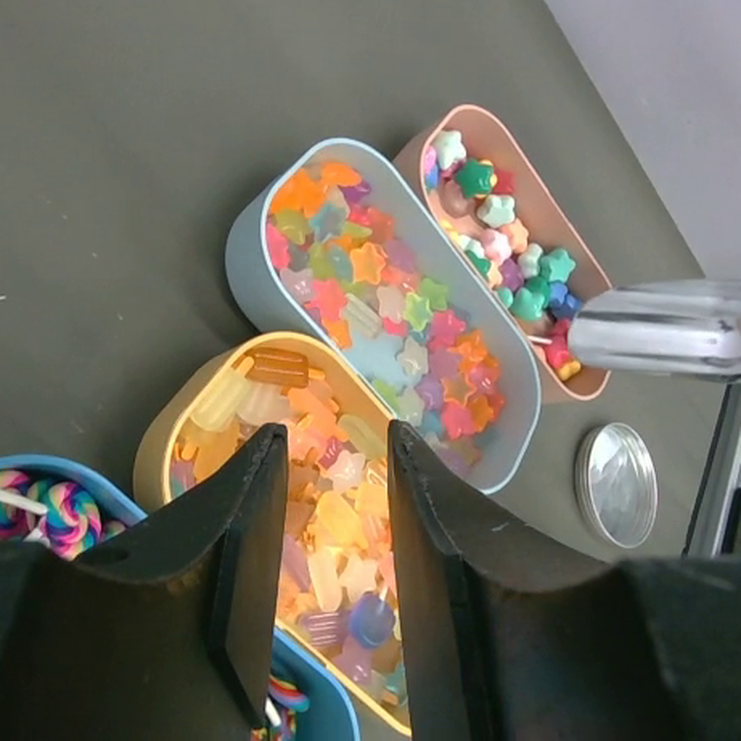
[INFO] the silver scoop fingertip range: 256 mm
